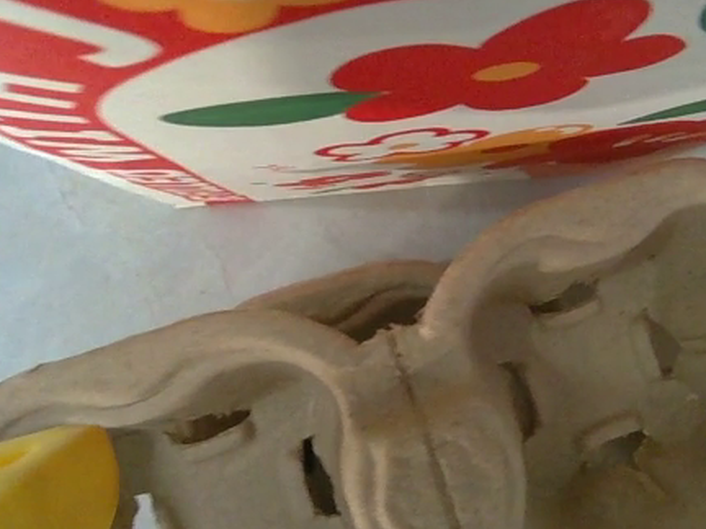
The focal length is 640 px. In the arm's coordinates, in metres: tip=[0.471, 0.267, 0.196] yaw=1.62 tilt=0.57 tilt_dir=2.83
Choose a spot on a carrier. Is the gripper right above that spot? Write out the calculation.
Carrier: at (564, 377)
Going straight down, the gripper lands at: (386, 395)
Offset right in the picture ≈ 0.057 m
Offset up in the picture ≈ -0.005 m (as if seen from straight overhead; perspective puts the point's pixel above the landing spot)
Picture right, in the arm's axes = (cos(yaw), sin(yaw)) = (cos(1.62), sin(1.62)) = (-0.049, 0.999)
Picture up, in the arm's axes = (-sin(yaw), cos(yaw)) = (-0.999, -0.049)
Move = offset right × picture right + offset up × picture up = 0.057 × (-0.049, 0.999) + (-0.005) × (-0.999, -0.049) = (0.002, 0.057) m
Target = tip + move = (0.471, 0.267) + (0.002, 0.057) = (0.473, 0.324) m
Distance to move = √(0.002² + 0.057²) = 0.057 m
Lined up (within 0.02 m)? 0.057 ≥ 0.02, so no
